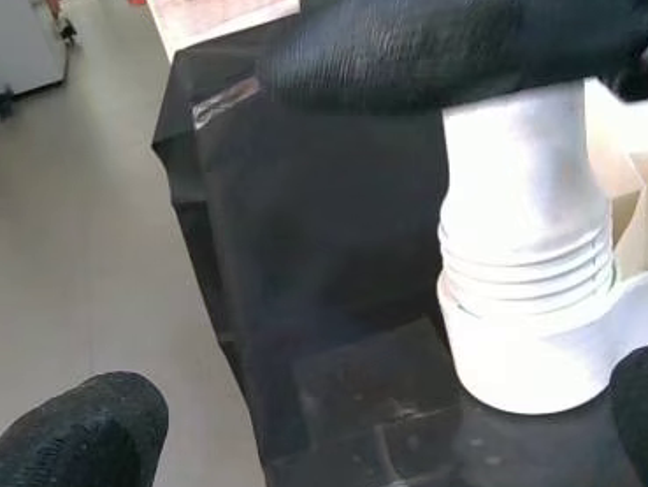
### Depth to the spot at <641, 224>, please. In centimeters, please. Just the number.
25.4

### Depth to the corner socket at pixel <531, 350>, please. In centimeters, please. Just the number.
20.1

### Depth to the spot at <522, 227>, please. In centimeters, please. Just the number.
18.8

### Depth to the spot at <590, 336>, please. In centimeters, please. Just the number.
19.8

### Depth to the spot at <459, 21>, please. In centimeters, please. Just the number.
12.2

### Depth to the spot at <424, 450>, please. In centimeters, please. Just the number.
22.2

